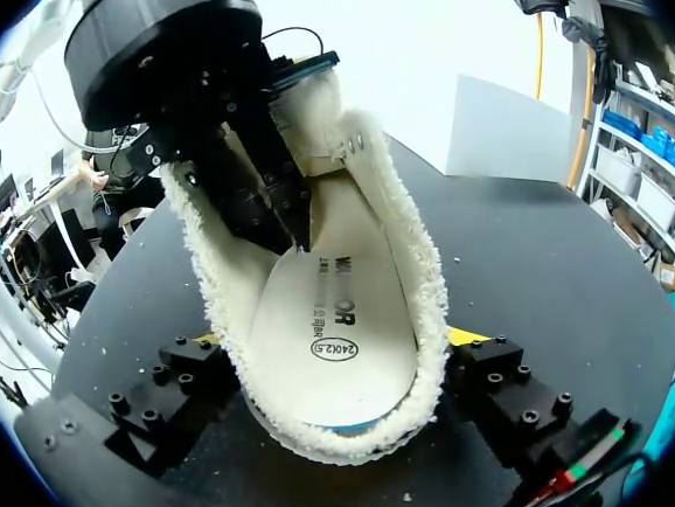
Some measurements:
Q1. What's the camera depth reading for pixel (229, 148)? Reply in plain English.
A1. Relative to the camera, pixel (229, 148) sits at a depth of 11.1 cm.

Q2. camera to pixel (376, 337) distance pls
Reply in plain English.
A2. Along the camera's viewing axis, pixel (376, 337) is 9.2 cm out.

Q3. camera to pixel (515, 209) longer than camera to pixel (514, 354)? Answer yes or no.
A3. Yes.

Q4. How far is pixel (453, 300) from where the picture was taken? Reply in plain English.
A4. Pixel (453, 300) has a depth from the camera of 14.0 cm.

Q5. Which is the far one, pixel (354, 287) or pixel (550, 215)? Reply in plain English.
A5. Of pixel (354, 287) and pixel (550, 215), the camera is farther from pixel (550, 215).

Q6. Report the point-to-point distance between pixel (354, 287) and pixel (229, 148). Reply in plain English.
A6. Pixel (354, 287) and pixel (229, 148) sit about 9.6 cm from each other.

